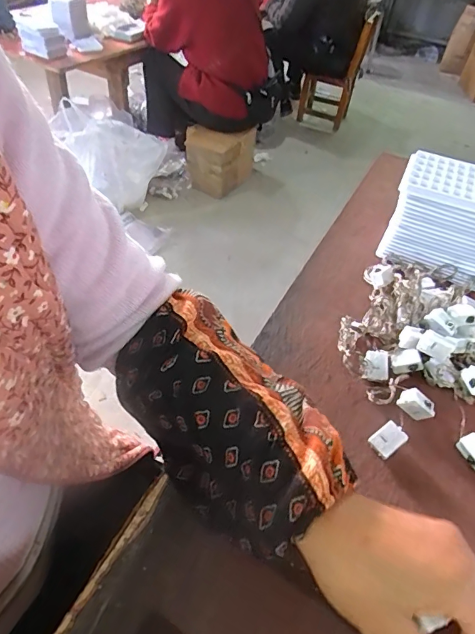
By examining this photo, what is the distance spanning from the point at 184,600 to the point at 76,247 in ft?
0.762

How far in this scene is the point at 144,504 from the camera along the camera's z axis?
1.045 ft

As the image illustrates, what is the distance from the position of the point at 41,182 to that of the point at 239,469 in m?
0.202

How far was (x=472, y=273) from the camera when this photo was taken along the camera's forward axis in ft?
1.614

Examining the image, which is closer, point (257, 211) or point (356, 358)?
point (356, 358)

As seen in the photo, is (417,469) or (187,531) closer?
(187,531)

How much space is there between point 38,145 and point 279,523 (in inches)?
9.72

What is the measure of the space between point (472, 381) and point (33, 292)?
1.161 ft

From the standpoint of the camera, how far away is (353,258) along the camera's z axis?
53.3cm

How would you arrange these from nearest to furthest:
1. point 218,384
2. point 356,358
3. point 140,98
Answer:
1. point 218,384
2. point 356,358
3. point 140,98

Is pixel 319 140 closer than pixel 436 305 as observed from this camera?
No

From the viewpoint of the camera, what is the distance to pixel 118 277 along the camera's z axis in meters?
0.291

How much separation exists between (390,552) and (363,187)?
532 mm

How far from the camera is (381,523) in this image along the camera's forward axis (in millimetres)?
239

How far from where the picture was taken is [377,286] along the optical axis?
47.9 centimetres

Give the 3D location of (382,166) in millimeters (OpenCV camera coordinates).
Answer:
(230, -239, 688)

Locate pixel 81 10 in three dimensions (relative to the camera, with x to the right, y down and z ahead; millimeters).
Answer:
(-576, -1130, 1603)

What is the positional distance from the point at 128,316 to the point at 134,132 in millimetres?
1477

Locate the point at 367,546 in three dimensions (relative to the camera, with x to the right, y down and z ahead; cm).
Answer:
(6.9, 12.2, 23.0)

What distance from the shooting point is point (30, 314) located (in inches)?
9.25

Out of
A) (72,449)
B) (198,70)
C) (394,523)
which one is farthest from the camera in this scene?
(198,70)

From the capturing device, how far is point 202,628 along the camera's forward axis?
10.56 inches

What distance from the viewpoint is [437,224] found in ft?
1.584
